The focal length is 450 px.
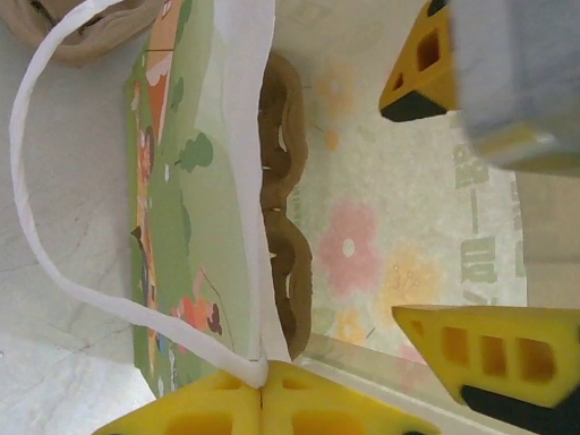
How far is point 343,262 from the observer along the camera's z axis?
0.287 meters

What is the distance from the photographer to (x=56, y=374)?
288 mm

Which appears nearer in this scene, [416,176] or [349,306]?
[416,176]

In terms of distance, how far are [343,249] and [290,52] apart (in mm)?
133

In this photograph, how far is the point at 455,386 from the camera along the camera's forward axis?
0.414 ft

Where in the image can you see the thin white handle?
(17, 164)

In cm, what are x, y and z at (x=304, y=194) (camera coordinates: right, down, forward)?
(1.0, -1.7, 32.9)

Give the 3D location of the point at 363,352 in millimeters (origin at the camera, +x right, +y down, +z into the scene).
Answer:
(43, 80, 267)

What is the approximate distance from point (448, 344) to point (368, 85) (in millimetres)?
174

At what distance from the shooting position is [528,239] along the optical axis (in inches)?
7.52

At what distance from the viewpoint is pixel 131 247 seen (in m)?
0.316

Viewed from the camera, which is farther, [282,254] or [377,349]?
[282,254]

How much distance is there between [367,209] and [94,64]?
220 millimetres

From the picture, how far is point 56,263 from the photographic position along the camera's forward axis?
293 millimetres

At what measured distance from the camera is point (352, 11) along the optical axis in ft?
0.796

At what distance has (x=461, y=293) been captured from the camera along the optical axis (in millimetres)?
212

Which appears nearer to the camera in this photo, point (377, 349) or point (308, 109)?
point (377, 349)

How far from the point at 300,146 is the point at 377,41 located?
7.8 cm
